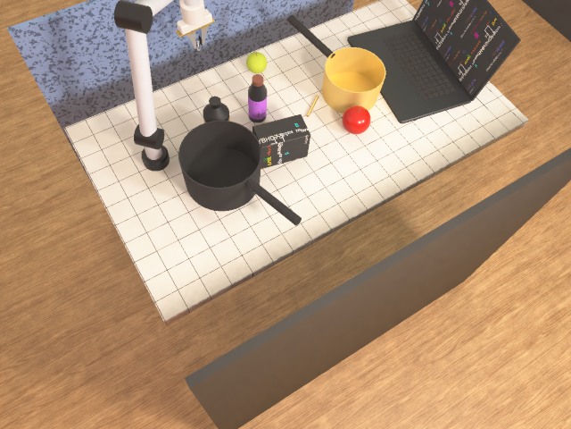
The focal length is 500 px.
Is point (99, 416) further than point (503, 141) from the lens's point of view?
No

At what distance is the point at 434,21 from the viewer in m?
1.528

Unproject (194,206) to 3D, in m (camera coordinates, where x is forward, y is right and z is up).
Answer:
(1.258, -0.231, 0.021)

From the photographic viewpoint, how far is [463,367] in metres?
1.991

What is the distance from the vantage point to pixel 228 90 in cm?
144.3

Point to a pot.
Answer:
[347, 73]

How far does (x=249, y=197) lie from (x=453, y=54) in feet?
2.525

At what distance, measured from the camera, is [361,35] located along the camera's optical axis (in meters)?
1.563

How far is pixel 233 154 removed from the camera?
1334 millimetres

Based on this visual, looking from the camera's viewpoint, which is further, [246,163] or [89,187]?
[89,187]

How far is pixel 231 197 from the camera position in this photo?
120.2 centimetres

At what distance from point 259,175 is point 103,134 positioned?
45.6 centimetres

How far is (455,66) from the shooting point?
1.488m

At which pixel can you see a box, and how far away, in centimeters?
(283, 140), 124.9 centimeters

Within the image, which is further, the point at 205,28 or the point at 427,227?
the point at 427,227

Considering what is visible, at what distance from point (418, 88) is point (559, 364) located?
1.333 meters

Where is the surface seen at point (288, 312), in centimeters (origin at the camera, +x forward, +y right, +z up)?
(205.9, 1.3, -40.5)

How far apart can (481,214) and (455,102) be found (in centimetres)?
50.8

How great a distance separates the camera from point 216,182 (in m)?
1.290

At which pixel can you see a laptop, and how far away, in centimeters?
[439,55], 153.7 centimeters
